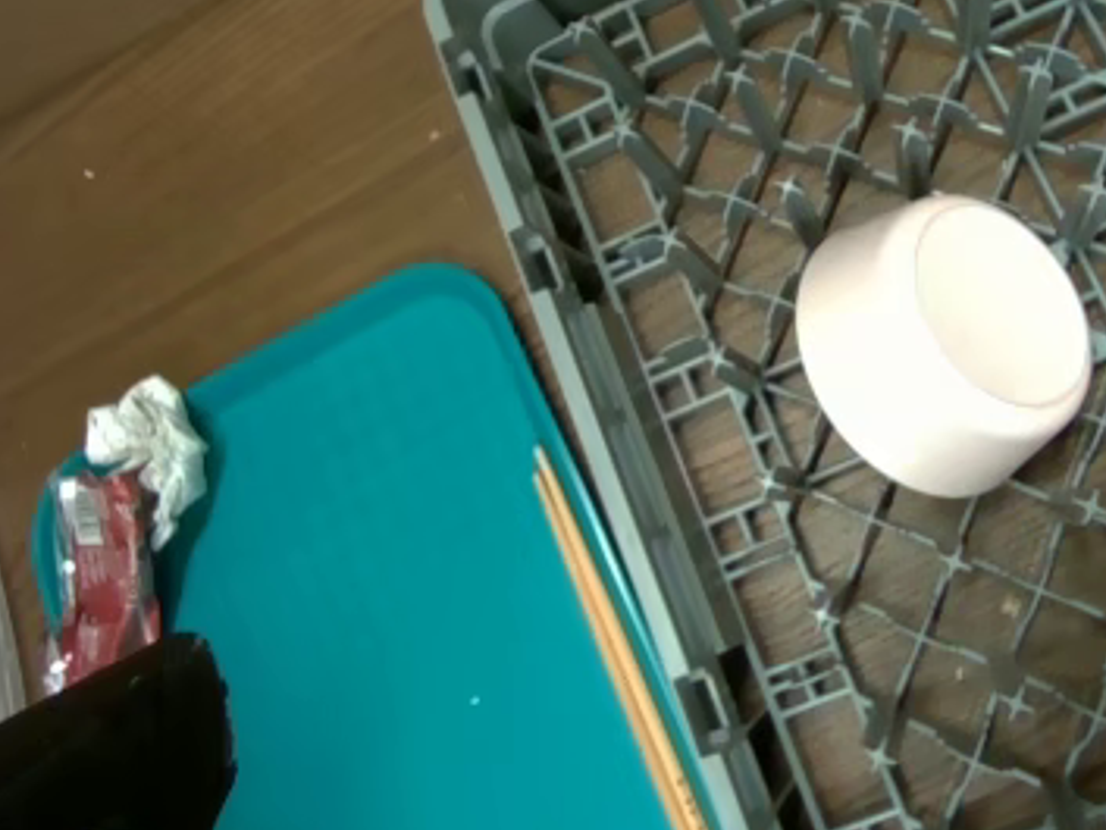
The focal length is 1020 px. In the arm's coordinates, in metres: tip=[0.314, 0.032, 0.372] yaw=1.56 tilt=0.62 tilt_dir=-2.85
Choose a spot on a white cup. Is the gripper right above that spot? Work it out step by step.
White cup: pixel (941, 308)
Spot straight below the gripper: (882, 531)
Error right in the image ~ 0.026 m
Error up in the image ~ 0.082 m
Image right, in the arm's axes = (cos(yaw), sin(yaw)) = (cos(1.56), sin(1.56)) = (0.011, 1.000)
Image up, in the arm's axes = (-sin(yaw), cos(yaw)) = (-1.000, 0.011)
Move = error right * image right + error up * image up = 0.026 * (0.011, 1.000) + 0.082 * (-1.000, 0.011) = (-0.082, 0.027) m
Target = tip + move = (0.314, 0.032) + (-0.082, 0.027) = (0.232, 0.059) m
Length of the move = sqrt((-0.082)**2 + 0.027**2) = 0.086 m
Lined up (within 0.02 m)? 0.086 >= 0.02, so no
